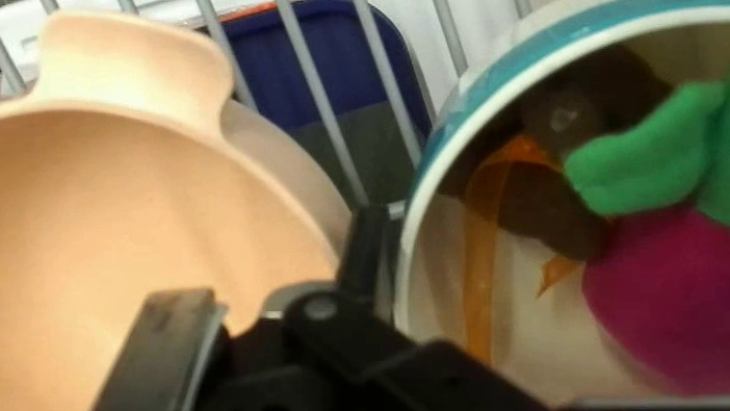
Input: Is the peach bowl seen at (x=82, y=247) nearer to the point the photo was taken from than the purple toy seen at (x=699, y=300)?
Output: no
Input: Depth estimate for the spot at (x=597, y=241), please.
Output: 7.0 inches
Input: Estimate the camera's range to the spot at (x=252, y=199).
Output: 8.4 inches
Input: What depth does the camera see the spot at (x=653, y=340) at?
Output: 6.8 inches
Input: Check: the spot at (x=582, y=362) nearer than 4 inches to camera?
Output: no
Input: For this image, is the camera closer to the spot at (x=236, y=392) or not, when compared with the spot at (x=148, y=129)?
Output: yes
Input: Estimate, in the real 3D scene, the distance from the purple toy seen at (x=699, y=300) to the peach bowl seen at (x=82, y=247).
Output: 6.6 inches
